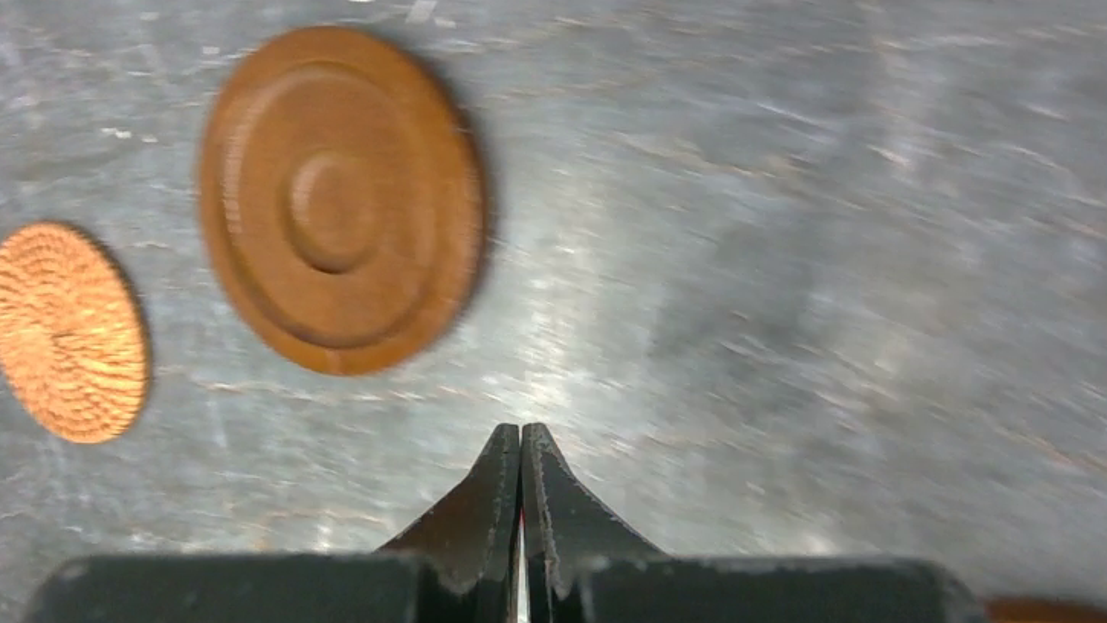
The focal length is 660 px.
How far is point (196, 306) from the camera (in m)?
0.26
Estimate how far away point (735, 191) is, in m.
0.17
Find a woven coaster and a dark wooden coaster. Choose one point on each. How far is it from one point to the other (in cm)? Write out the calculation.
Woven coaster: at (66, 332), depth ≈ 28.1 cm
Dark wooden coaster: at (339, 179), depth ≈ 21.1 cm
Difference in the image plane ≈ 14.6 cm
Depth difference = 28.1 - 21.1 = 7.0 cm
Straight-line distance = sqrt(difference in the image plane^2 + depth difference^2) = sqrt(14.6^2 + 7.0^2) = 16.2 cm
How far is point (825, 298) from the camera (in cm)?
17.1
